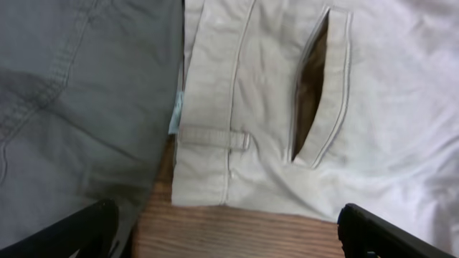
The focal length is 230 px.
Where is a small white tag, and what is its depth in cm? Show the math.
Pixel: (174, 122)
Endpoints: (173, 133), (179, 91)
Apparent size = √((179 - 173)² + (133 - 91)²) = 42 px
Physical size ≈ 3.5 cm
Depth = focal length · physical size / apparent size = 230 · 3.5 / 42 = 19.2 cm
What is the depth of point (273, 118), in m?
0.20
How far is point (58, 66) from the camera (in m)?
0.18
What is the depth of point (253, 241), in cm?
21.1
